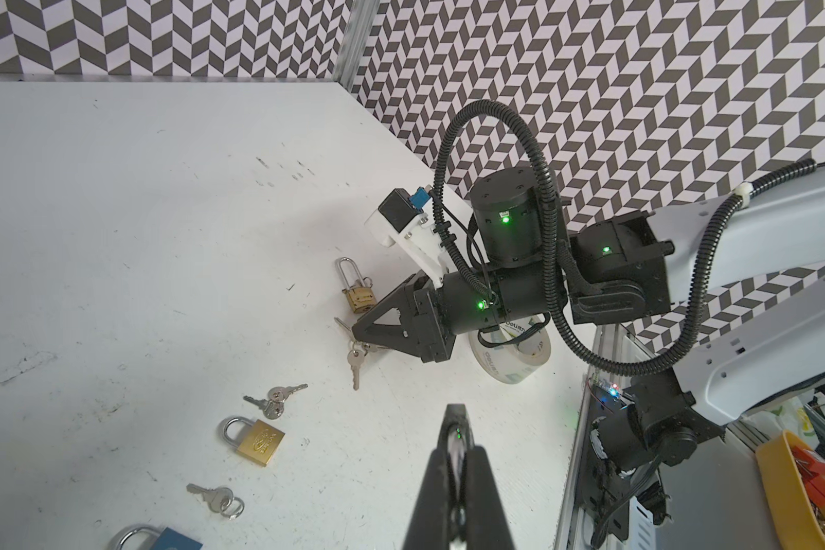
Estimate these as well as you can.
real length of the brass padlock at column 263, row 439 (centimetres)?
4.5 centimetres
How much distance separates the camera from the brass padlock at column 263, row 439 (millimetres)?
264 millimetres
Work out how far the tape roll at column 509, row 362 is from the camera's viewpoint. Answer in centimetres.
42.4 centimetres
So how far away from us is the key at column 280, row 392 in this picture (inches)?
11.7 inches
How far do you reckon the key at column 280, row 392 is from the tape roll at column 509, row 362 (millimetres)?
255 millimetres
